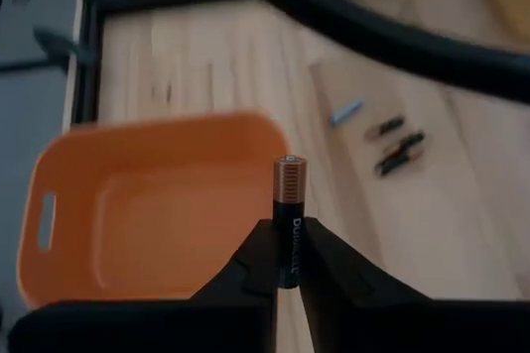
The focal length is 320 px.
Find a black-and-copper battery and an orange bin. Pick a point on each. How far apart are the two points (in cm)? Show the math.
Black-and-copper battery: at (290, 165), depth ≈ 9.5 cm
Orange bin: at (160, 184), depth ≈ 32.4 cm
Gap in the image plane ≈ 10.7 cm
Depth gap = 32.4 - 9.5 = 22.9 cm
Total distance = sqrt(gap in the image plane^2 + depth gap^2) = sqrt(10.7^2 + 22.9^2) = 25.3 cm
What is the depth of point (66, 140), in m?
0.265
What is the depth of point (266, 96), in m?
0.357
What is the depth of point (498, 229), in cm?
29.3
